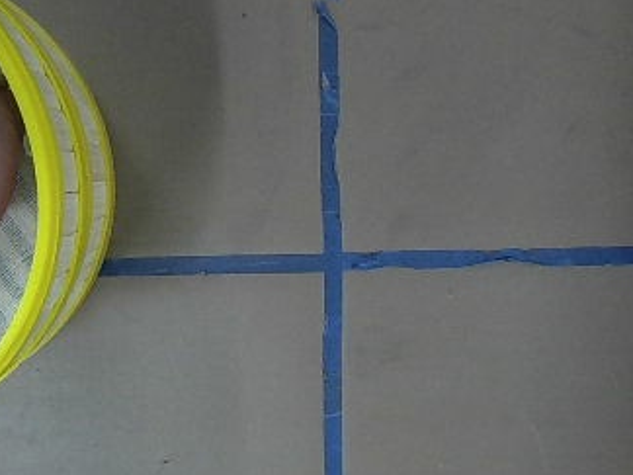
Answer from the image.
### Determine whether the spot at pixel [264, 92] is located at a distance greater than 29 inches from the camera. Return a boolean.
false

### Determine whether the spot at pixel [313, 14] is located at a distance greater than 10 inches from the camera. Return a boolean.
true

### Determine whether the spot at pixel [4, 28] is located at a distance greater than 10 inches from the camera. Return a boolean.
true

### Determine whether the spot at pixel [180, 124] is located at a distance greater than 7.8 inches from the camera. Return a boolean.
true

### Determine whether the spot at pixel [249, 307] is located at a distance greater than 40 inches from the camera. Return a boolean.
false

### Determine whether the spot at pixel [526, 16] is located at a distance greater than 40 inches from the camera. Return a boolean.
false

